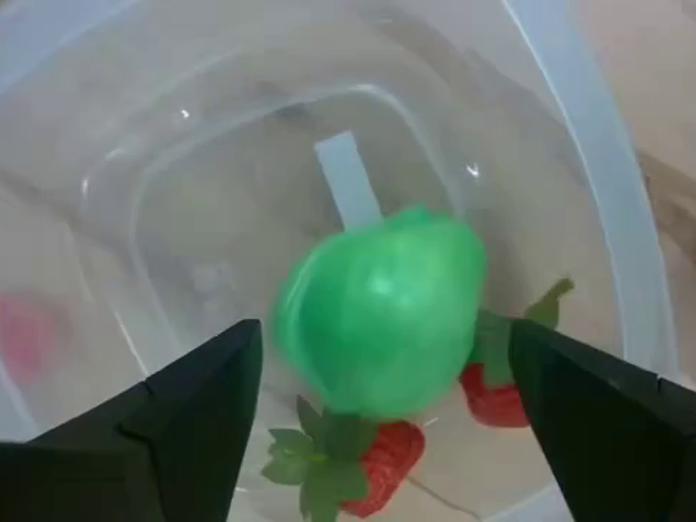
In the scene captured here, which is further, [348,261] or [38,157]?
[38,157]

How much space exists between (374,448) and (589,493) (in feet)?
0.21

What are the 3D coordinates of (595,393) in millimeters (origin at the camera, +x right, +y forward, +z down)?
(41, 77, 22)

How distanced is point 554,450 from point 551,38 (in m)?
0.12

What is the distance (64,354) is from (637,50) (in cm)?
20.9

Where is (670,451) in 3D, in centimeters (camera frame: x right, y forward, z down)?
(4.3, 6.2, 2.5)

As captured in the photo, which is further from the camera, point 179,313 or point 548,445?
point 179,313

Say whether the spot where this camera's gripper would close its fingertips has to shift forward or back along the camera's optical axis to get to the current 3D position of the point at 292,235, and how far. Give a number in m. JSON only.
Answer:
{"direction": "forward", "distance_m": 0.045}

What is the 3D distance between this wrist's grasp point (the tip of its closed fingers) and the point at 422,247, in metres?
0.02

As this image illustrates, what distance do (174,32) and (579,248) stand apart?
0.470 feet

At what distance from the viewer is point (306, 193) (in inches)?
5.92

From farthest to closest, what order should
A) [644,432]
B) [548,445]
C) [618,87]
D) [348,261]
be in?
[618,87] > [348,261] > [548,445] > [644,432]

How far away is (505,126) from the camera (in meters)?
0.14

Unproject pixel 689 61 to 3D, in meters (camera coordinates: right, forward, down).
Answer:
(0.103, 0.140, -0.060)

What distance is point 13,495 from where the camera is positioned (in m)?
0.04

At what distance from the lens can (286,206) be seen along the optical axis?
0.498 feet

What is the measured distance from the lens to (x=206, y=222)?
15.4 cm

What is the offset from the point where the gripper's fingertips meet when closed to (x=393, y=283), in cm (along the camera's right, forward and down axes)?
(-0.1, 0.4, -1.3)

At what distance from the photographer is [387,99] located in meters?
0.14

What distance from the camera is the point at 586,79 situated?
0.14 m

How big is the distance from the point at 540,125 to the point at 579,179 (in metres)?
0.02

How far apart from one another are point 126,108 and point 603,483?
0.15 metres

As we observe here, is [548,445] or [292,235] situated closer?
[548,445]

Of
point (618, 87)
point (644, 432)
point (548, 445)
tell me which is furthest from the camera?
point (618, 87)

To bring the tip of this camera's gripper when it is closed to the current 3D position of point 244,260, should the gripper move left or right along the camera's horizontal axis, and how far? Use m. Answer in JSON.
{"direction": "left", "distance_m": 0.046}

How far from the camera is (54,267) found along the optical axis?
6.18 inches

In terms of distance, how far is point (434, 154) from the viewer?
146mm
